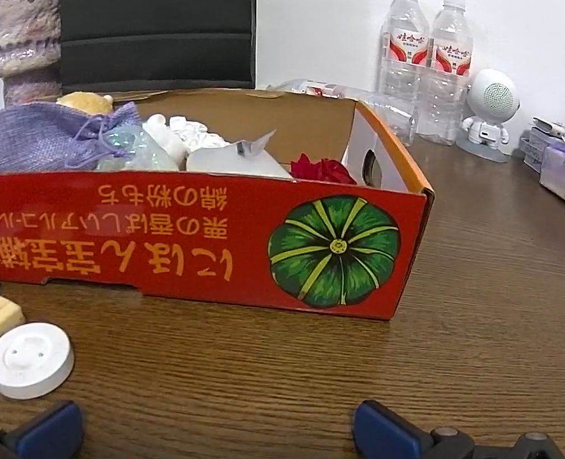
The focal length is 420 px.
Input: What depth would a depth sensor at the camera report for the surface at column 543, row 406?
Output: roughly 16.3 cm
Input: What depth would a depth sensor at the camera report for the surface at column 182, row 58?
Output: roughly 48.3 cm
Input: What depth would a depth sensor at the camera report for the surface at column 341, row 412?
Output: roughly 15.5 cm
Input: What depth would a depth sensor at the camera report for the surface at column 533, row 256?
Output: roughly 30.3 cm
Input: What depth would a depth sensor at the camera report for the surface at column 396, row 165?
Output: roughly 23.0 cm
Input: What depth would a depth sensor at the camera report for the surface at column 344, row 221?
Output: roughly 17.9 cm
